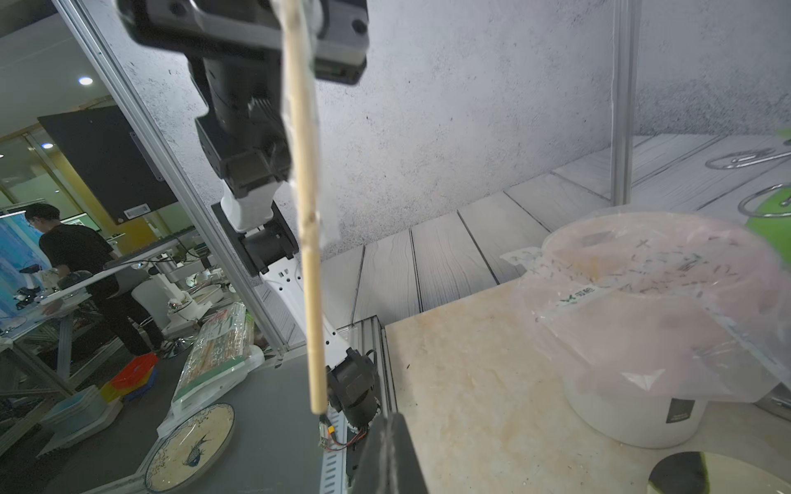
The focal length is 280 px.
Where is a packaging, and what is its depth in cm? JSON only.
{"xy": [652, 301], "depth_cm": 25.7}
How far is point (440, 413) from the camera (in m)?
0.490
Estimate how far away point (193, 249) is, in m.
0.738
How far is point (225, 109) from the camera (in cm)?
20.6
